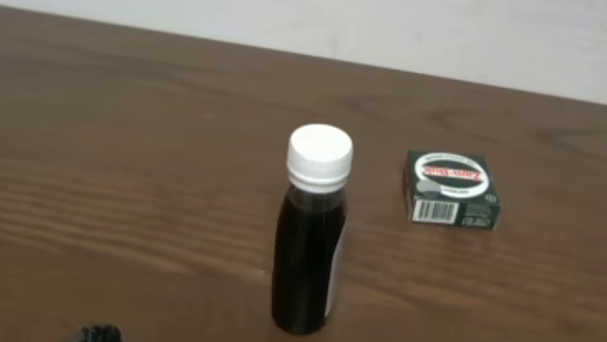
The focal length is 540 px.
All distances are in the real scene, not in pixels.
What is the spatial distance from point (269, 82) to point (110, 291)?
28.8 cm

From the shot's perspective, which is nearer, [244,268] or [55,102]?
[244,268]

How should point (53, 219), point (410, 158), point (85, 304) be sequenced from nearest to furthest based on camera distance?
point (85, 304) < point (53, 219) < point (410, 158)

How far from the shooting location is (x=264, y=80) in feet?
1.80

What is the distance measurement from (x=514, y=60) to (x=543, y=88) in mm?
49

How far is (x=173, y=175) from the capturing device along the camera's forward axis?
1.343ft

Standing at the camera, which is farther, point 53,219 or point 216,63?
point 216,63

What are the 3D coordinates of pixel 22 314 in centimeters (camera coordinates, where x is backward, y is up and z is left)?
(-30.0, -7.5, 14.5)

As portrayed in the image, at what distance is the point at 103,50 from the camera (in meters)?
0.57

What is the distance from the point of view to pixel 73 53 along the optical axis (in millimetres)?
560

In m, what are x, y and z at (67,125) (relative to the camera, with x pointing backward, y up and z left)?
(-0.454, 0.037, 0.187)

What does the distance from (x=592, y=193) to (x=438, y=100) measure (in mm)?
182

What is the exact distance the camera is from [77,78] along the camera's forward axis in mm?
518

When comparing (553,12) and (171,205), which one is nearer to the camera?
(171,205)

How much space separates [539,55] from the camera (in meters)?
0.56

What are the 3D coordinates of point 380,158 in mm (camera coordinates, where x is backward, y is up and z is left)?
(-450, 11, -66)

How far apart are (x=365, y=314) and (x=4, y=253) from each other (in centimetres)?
21.3

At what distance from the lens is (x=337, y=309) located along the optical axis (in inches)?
12.34

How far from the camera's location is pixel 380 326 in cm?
30.6

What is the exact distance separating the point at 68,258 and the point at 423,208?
227mm

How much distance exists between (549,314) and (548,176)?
0.537ft

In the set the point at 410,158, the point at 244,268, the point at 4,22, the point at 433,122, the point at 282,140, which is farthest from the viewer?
the point at 4,22

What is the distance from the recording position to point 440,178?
0.38 meters
